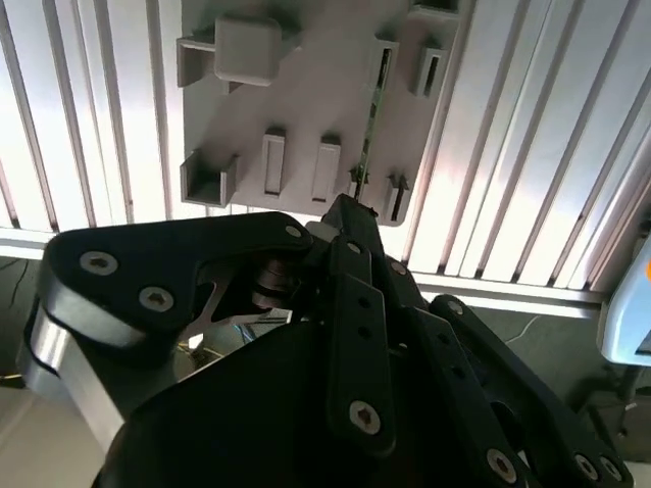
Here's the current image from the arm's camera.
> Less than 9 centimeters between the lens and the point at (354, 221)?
no
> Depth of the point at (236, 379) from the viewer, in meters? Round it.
0.07 meters
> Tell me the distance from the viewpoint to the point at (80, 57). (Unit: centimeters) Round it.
32 centimeters
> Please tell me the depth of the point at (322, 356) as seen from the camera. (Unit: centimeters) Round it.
8 centimeters
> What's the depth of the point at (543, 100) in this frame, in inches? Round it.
13 inches
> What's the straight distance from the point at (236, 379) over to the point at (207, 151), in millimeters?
314 millimeters
